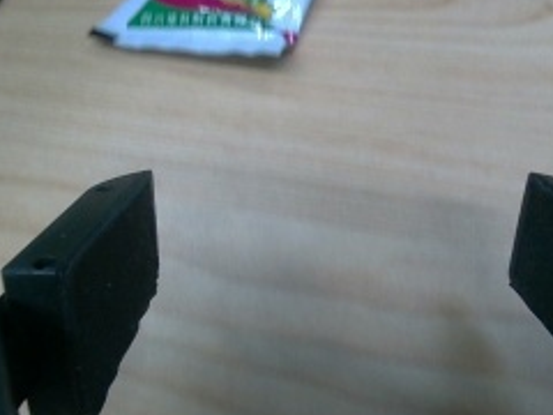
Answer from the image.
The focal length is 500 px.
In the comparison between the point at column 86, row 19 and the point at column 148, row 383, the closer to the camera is the point at column 148, row 383.
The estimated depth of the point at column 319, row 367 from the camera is 11 cm.
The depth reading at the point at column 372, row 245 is 13 cm.
